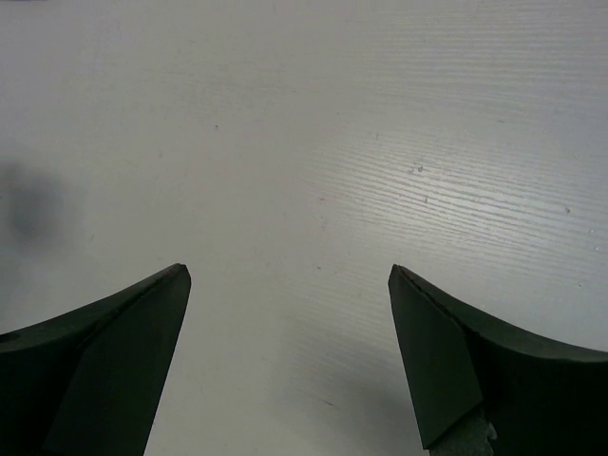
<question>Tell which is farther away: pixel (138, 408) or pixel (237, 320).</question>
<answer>Pixel (237, 320) is further away.</answer>
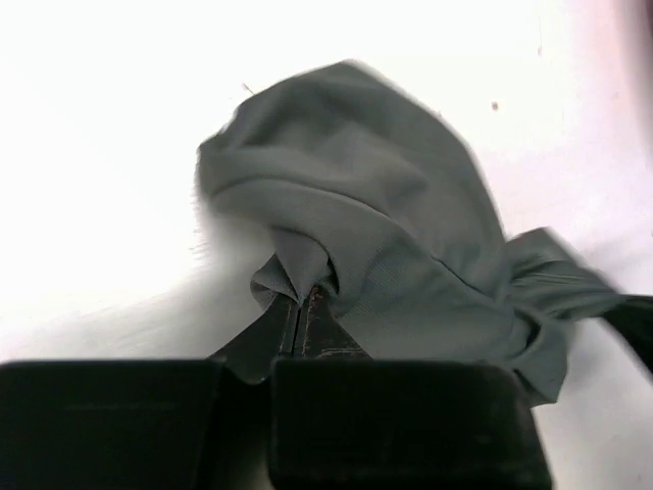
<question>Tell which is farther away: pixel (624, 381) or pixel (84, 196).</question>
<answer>Pixel (624, 381) is further away.</answer>
